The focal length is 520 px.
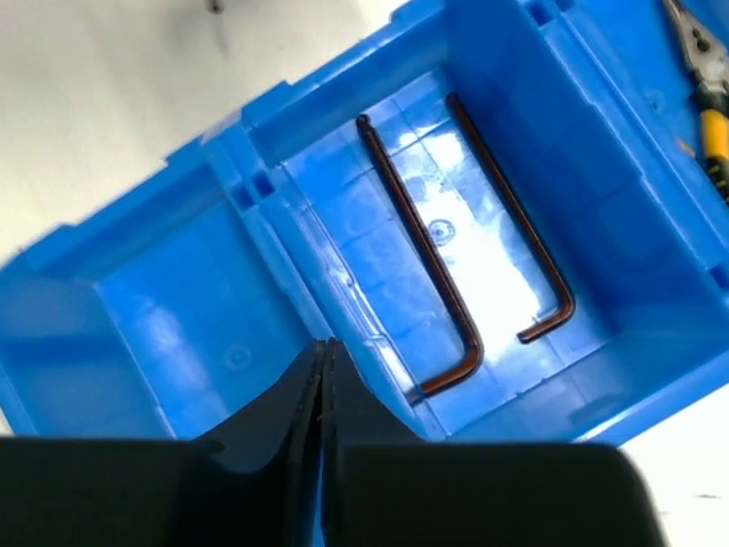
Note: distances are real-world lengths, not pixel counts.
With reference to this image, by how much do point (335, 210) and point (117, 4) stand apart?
21.8cm

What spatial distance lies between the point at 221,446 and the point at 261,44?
1.108ft

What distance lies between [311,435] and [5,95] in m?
0.405

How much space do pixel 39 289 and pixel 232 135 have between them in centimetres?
15.5

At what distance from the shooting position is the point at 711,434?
1.008 ft

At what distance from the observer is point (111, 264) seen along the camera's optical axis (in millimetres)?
336

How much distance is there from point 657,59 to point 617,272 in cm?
14.7

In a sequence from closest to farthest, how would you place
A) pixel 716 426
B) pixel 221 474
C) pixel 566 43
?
pixel 221 474 → pixel 566 43 → pixel 716 426

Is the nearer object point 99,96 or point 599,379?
point 599,379

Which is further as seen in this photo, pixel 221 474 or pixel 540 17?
pixel 540 17

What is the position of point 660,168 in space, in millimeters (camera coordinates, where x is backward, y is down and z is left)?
(-219, -43, -122)

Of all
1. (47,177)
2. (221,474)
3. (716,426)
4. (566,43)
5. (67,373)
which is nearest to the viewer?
(221,474)

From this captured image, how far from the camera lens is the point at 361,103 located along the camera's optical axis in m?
0.331

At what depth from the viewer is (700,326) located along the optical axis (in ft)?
0.766

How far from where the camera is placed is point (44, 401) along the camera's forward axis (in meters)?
0.246

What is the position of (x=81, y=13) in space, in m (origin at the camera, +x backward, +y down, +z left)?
(-0.369, -0.185, 0.202)

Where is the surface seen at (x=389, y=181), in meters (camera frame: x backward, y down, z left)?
(-0.334, -0.058, -0.015)

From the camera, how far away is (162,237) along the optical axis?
34.3 cm

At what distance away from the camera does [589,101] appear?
22.5cm

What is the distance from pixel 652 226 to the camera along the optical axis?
230 mm

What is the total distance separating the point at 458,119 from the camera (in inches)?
13.26

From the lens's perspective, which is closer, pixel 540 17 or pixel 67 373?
pixel 540 17

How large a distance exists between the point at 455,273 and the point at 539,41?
0.141m
